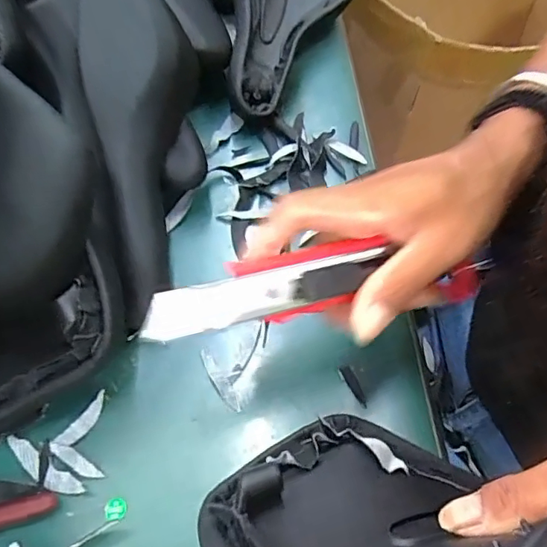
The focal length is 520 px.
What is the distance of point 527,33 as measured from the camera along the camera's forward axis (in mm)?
1389

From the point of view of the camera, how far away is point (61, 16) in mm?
312

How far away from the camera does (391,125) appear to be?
953 mm

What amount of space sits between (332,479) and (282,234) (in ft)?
0.367

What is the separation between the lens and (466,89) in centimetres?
86.6

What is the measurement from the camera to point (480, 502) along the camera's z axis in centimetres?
20.0

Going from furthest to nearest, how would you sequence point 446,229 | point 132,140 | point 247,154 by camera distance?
point 247,154, point 132,140, point 446,229

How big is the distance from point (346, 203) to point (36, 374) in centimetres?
17.7

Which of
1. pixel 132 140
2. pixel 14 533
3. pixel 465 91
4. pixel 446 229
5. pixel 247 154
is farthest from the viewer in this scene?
pixel 465 91

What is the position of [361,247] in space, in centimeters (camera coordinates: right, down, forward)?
(4.2, -1.3, 24.6)

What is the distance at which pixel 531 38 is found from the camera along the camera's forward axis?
1387 millimetres

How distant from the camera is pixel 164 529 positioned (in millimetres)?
256

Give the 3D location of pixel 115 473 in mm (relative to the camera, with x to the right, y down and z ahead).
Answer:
(-78, 100, 268)

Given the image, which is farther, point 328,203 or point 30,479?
point 30,479

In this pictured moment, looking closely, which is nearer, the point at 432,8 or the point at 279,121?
the point at 279,121

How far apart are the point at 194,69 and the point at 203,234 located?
0.115m

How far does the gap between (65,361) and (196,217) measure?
12.8 cm

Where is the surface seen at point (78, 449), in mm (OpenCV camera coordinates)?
(-98, 88, 271)

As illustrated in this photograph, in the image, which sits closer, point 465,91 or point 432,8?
point 465,91

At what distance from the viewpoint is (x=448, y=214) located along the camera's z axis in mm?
230

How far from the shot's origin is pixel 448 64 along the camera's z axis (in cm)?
82.1

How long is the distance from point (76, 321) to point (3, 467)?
0.083 meters
